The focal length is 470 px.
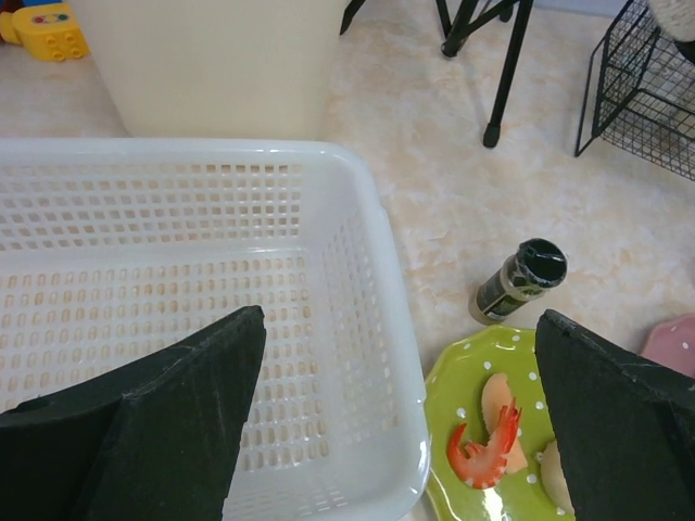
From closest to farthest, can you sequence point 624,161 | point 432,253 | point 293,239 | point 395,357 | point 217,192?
point 395,357, point 217,192, point 293,239, point 432,253, point 624,161

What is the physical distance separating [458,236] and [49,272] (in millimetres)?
358

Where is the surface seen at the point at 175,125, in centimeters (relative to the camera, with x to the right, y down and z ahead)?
(-14.2, -11.2, 40.4)

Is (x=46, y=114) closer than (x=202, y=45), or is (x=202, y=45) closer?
(x=202, y=45)

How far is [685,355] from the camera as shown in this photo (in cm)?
43.7

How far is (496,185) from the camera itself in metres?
0.511

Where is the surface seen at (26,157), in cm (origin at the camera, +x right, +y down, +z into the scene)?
(-20.5, -6.6, 32.1)

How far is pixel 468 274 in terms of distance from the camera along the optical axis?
0.453 meters

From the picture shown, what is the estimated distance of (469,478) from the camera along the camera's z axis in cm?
34.9

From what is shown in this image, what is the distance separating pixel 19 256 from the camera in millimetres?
384

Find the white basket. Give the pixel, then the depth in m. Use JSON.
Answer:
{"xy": [146, 174], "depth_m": 0.346}

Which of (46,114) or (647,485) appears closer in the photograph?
(647,485)

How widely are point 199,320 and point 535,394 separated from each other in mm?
292

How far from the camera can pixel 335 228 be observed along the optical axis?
1.248ft

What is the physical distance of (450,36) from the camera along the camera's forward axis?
568mm

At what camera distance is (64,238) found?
37.9 cm

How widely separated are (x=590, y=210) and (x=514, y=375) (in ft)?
0.781

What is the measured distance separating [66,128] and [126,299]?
0.188 meters
